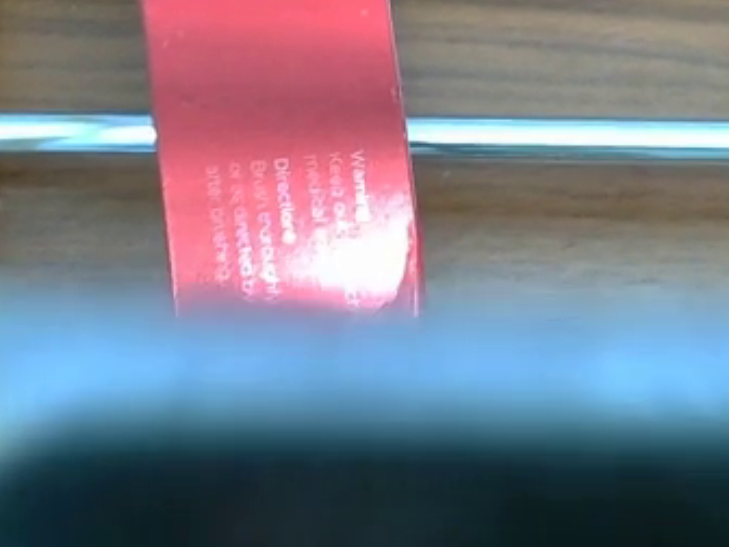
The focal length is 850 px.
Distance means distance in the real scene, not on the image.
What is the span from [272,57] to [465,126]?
64mm

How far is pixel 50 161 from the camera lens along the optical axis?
210 mm

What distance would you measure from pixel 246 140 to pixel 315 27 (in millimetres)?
21

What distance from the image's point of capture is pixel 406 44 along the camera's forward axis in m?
0.215

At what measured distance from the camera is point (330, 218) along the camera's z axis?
13.0 centimetres

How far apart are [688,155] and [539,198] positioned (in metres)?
0.037

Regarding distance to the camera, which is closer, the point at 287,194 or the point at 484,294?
the point at 287,194

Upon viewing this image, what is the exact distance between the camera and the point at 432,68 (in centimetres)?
21.4

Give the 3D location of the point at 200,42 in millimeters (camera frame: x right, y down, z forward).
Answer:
(-26, -37, 135)

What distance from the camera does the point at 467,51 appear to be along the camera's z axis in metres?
0.215

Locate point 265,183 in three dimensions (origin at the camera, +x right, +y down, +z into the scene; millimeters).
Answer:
(-15, -14, 131)

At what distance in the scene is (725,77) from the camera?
0.704 feet

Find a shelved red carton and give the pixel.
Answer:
(270, 44)

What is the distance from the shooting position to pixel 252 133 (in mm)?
132

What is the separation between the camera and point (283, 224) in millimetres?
130

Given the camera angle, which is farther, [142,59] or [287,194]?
[142,59]

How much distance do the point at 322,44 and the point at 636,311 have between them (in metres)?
0.112
